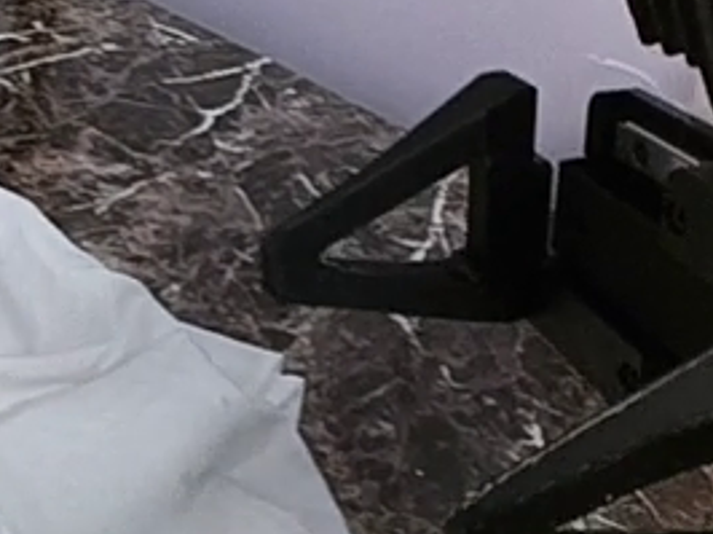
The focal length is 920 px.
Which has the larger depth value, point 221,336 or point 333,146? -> Point 333,146, it's more distant.
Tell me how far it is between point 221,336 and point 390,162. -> Just about 214 millimeters.
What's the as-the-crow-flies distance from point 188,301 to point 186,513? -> About 178 millimeters, straight-line.
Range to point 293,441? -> Roughly 334 millimeters from the viewpoint.
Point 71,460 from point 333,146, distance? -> My estimate is 390 millimeters.
